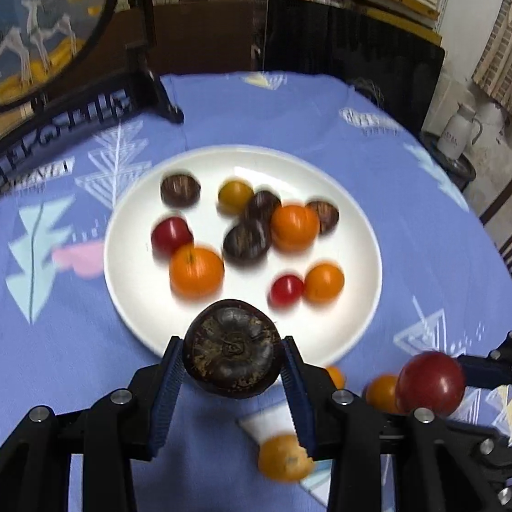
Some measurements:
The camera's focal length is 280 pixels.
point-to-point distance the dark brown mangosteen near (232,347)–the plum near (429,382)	0.096 metres
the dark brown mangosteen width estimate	0.040 metres
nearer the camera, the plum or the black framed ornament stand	The plum
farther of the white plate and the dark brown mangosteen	The white plate
